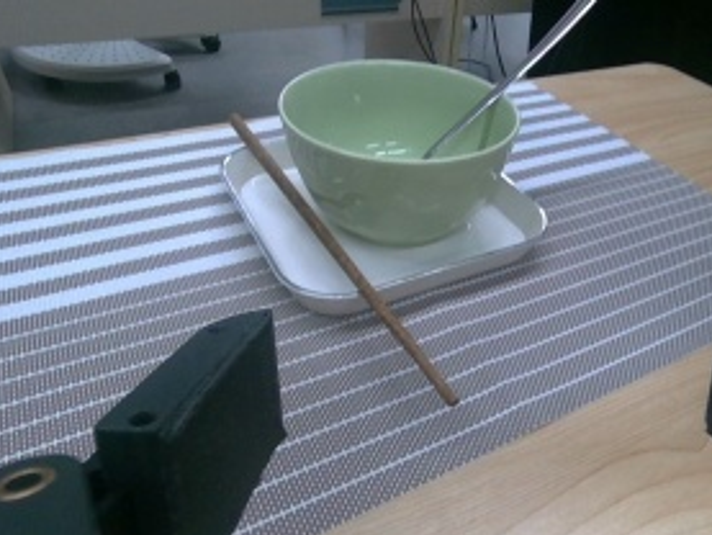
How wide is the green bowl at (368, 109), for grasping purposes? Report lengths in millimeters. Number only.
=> 101
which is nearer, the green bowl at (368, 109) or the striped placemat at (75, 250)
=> striped placemat
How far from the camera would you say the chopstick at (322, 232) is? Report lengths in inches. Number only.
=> 10.6
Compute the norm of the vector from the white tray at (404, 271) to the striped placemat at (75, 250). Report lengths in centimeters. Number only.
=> 16.7
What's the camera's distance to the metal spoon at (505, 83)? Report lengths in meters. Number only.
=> 0.306
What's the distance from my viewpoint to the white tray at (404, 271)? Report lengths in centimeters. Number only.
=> 28.9
